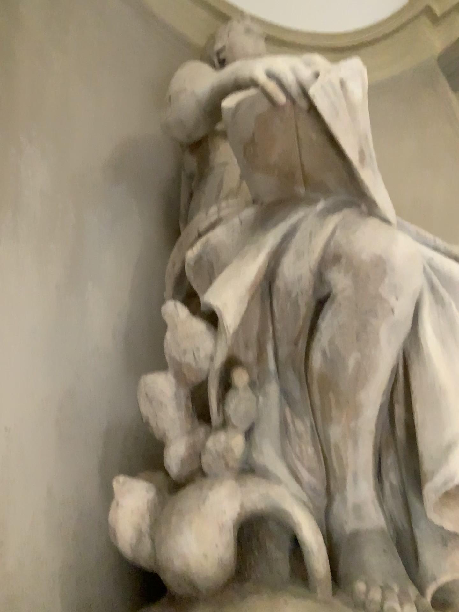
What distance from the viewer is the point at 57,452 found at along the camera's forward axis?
5.54ft

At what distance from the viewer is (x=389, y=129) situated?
3.84 meters

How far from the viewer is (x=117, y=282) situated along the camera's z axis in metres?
2.25

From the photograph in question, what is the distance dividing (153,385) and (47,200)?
0.92 metres

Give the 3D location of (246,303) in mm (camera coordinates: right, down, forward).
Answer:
(44, -2, 1436)

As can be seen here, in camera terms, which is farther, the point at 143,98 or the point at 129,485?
the point at 143,98

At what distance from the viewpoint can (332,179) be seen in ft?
5.03

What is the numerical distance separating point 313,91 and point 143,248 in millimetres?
1331

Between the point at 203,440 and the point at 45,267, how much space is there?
0.89 m

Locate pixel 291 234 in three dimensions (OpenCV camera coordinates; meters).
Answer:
(0.18, -0.21, 1.50)

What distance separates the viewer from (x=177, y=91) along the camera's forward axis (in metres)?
2.04

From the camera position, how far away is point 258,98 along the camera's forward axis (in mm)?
1484

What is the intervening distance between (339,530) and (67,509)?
2.83 ft

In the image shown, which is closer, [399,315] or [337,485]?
[399,315]

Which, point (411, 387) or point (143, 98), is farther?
point (143, 98)

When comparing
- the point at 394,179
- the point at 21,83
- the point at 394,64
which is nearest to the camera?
the point at 21,83

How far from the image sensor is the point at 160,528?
1.38 meters

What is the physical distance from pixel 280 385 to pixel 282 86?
2.87 ft

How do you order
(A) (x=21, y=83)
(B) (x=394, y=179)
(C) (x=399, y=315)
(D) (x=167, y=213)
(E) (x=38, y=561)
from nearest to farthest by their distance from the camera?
(C) (x=399, y=315)
(E) (x=38, y=561)
(A) (x=21, y=83)
(D) (x=167, y=213)
(B) (x=394, y=179)

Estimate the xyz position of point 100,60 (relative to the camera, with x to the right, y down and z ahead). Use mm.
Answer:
(-678, -1276, 2678)

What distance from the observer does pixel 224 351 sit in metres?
1.44

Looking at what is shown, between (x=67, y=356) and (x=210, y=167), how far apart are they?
101 centimetres

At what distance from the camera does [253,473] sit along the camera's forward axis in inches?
57.3
